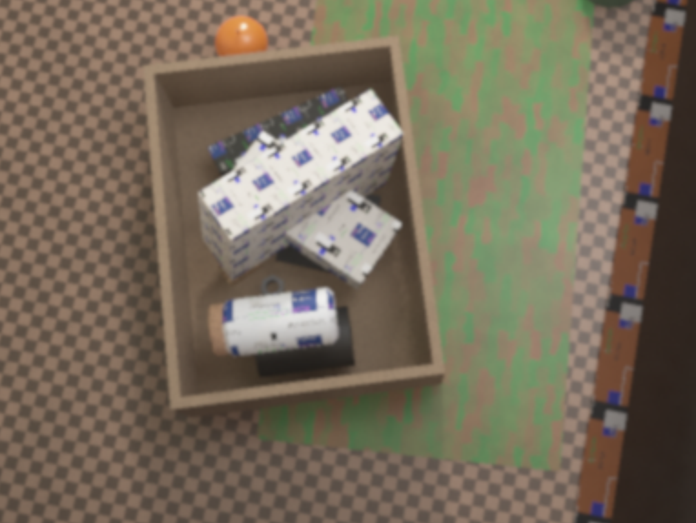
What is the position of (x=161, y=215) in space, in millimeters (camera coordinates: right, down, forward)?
(-210, -52, 1298)

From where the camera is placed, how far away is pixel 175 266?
4.346 ft

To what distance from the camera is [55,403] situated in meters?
1.382

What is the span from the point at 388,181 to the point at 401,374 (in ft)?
0.918

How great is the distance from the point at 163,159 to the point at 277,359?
267 millimetres

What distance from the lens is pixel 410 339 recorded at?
137.2cm

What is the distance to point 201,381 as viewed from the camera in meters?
1.375

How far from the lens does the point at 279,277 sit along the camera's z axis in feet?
4.581

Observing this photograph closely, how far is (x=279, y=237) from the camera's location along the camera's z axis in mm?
1325

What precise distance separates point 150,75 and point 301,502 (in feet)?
1.730

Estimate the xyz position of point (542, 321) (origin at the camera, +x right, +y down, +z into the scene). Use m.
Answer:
(0.235, 0.073, 1.372)

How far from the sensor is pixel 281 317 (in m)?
1.253

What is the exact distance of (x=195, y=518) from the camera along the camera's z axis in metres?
1.346

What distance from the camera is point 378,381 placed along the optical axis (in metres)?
1.247

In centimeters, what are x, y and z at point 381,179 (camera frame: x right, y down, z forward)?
(4.1, -10.0, 138.3)
